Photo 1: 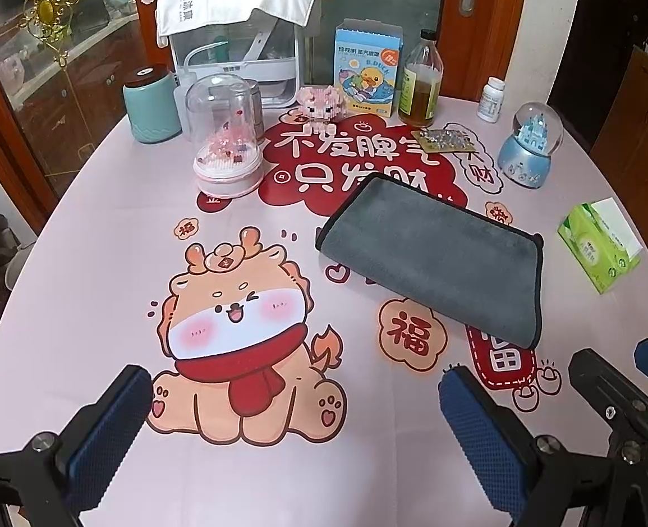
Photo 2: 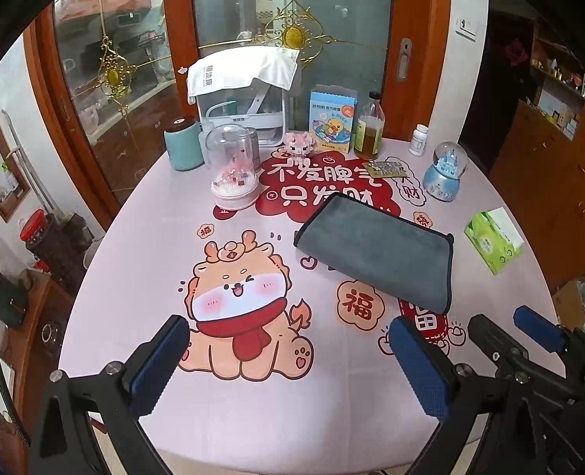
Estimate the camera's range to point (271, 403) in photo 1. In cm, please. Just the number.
32.1
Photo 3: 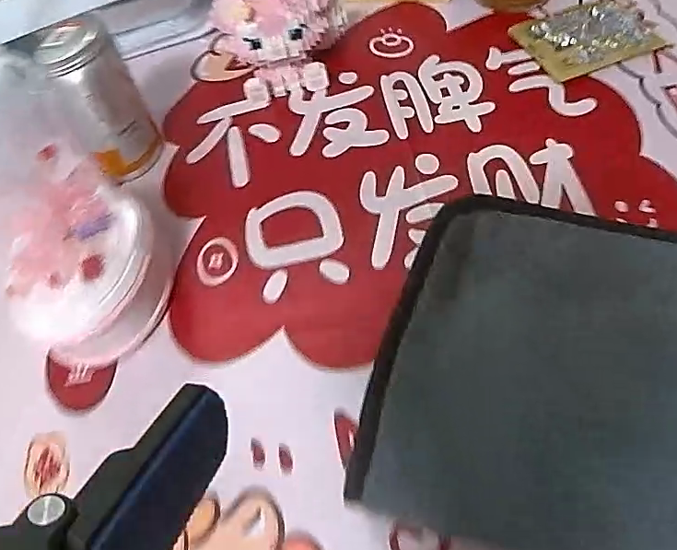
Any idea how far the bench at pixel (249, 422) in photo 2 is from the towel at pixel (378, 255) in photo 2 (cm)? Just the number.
34.6
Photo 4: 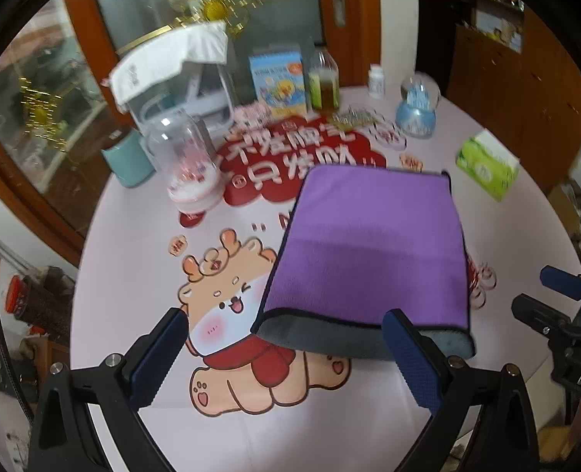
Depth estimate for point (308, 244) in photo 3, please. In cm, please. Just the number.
33.6
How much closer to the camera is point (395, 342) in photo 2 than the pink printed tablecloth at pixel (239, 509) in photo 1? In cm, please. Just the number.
15.2
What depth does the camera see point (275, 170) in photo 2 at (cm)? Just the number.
60.0
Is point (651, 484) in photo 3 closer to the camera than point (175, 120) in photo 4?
Yep.
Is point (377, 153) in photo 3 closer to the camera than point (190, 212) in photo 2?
Yep.
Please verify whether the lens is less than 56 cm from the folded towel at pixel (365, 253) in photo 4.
Yep.
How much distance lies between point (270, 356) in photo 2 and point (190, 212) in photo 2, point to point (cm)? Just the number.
35.3
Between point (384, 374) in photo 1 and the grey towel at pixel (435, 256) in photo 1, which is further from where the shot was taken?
grey towel at pixel (435, 256) in photo 1
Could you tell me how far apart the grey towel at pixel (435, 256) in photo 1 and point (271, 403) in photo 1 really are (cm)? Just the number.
26.8
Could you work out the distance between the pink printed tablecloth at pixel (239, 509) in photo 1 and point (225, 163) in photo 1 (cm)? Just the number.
42.9
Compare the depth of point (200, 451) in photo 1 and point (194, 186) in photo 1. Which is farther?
point (194, 186) in photo 1
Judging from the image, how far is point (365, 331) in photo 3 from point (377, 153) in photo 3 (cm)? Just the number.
12.4
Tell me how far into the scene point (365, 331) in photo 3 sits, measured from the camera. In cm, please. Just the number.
30.3
